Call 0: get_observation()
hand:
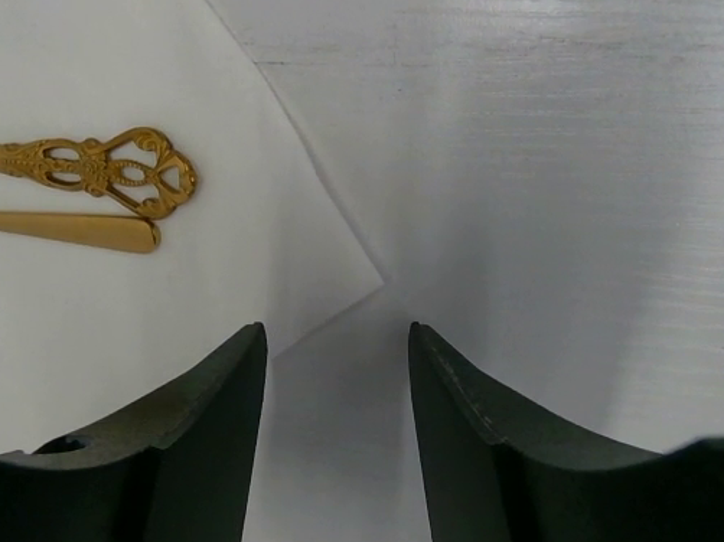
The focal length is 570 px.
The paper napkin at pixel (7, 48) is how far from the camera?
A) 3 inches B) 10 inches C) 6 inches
C
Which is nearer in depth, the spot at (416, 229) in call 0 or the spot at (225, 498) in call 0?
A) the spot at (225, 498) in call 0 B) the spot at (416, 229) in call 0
A
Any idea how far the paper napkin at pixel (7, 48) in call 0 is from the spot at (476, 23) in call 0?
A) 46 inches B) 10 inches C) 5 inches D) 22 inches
C
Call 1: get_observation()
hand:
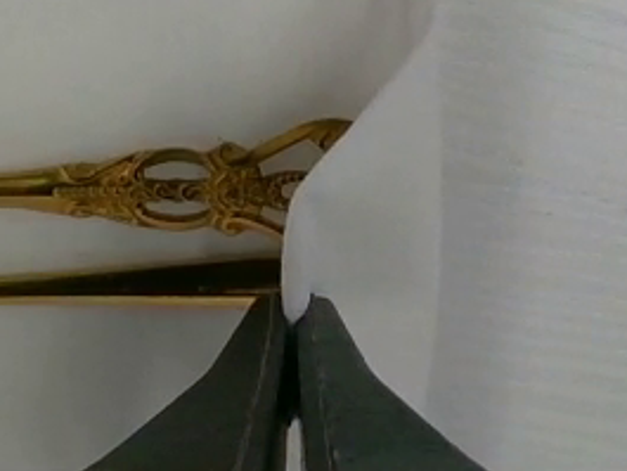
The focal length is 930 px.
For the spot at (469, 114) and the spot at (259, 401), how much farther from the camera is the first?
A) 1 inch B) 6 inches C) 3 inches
C
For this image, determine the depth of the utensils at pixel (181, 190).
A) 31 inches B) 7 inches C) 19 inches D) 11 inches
B
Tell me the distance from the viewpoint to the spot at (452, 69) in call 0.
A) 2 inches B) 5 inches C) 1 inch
B
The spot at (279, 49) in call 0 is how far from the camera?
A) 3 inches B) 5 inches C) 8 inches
B
